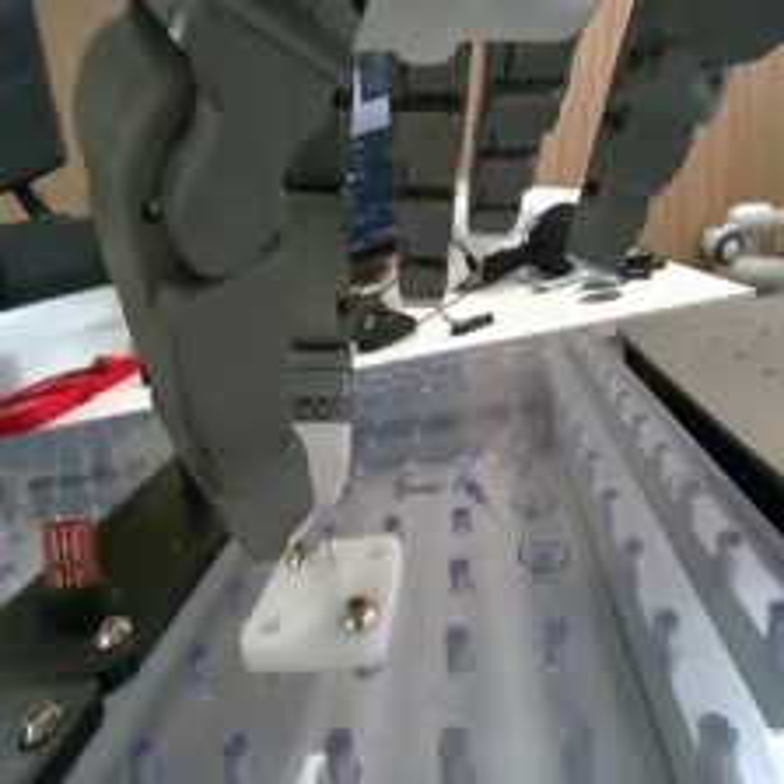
How wide do my fingers need to spread to hold the white plate in inches?
Answer: Best guess: 1.6 inches.
